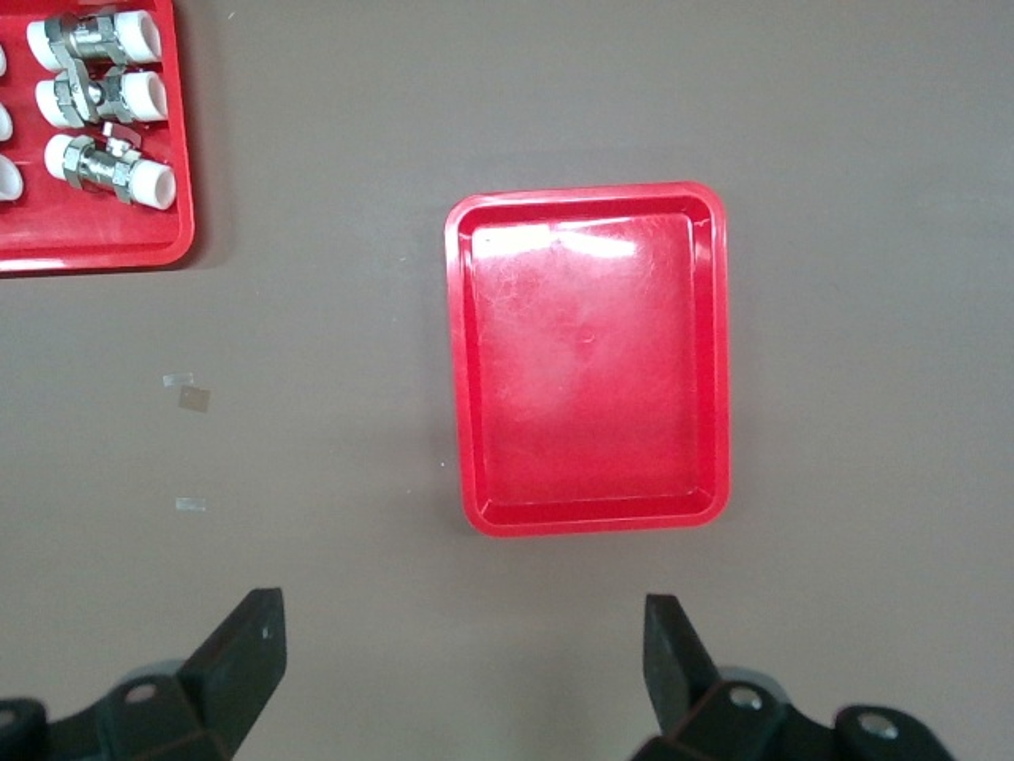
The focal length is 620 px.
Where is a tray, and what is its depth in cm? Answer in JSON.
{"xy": [587, 294], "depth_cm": 61.0}
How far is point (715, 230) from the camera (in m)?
0.576
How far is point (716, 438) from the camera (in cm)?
60.3
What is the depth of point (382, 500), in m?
0.639
